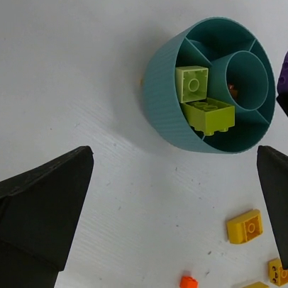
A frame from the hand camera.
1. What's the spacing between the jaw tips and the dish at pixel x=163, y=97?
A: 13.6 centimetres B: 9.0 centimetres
A
